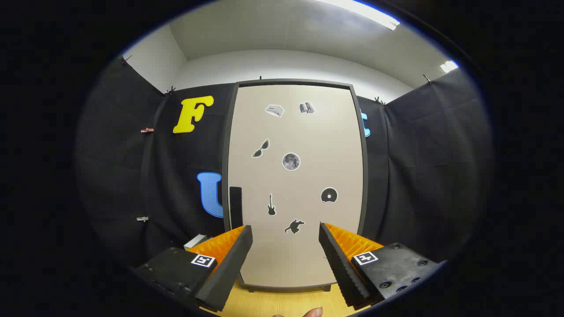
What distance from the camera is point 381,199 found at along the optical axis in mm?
880

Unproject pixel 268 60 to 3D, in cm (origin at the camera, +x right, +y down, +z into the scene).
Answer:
(-16.5, -112.2, 100.4)

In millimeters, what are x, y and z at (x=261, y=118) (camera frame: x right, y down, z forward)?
(-57, -120, 309)

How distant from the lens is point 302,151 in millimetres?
303

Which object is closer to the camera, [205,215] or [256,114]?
[256,114]

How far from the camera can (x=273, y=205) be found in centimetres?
28.1

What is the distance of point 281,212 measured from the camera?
0.919 feet

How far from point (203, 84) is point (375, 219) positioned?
183.7 centimetres

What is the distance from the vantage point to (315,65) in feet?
3.454

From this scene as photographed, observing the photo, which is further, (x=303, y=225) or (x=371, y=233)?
(x=371, y=233)

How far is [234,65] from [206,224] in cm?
148.7

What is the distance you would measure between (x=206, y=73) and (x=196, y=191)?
1.160m

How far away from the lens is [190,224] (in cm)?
70.6

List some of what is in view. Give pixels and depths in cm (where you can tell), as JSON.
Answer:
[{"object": "cabinet door", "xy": [295, 184], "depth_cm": 29.1}, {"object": "wooden counter", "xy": [282, 304]}]

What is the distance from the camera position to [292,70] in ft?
3.335

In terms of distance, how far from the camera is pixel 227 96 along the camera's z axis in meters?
0.834

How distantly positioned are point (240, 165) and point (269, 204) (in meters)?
0.109

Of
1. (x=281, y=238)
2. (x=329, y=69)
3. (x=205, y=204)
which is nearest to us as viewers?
(x=281, y=238)
